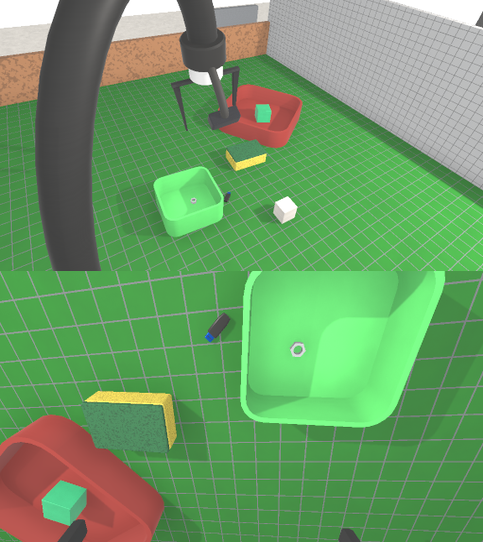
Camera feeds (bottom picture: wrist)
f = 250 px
Operator: What's the planar correction from the current tool axis to the plug at pixel <217, 327> (centimeters)? Answer in JSON. Count left and up as positive.
Robot: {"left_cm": 0.0, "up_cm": 7.2}
Operator: left/right distance from the fingertips to the nut at pixel <298, 353>
[centimeters] Answer in JSON. Positive means left.
Robot: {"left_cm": -8.1}
Operator: What's the forward offset of the block at pixel <64, 503> from the fingertips along the tool axis (centimeters)? Answer in JSON.
Robot: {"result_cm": 22.8}
